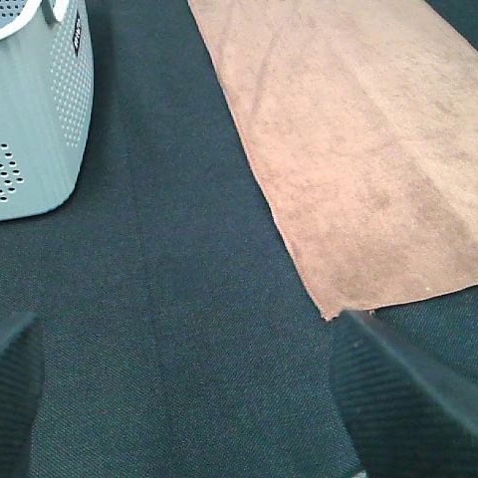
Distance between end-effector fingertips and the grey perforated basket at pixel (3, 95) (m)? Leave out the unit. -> 0.305
